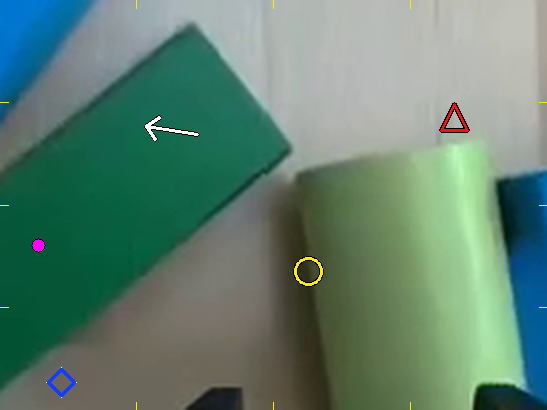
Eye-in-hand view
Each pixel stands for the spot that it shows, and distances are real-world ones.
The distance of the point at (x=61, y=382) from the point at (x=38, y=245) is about 2.6cm.
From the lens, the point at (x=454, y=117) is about 15.8cm away.
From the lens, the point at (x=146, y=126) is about 13.3cm away.
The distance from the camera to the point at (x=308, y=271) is 15.2cm.
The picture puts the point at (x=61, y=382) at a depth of 14.4cm.
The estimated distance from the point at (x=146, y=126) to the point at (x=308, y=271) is 3.8cm.
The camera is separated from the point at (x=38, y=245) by 13.0cm.
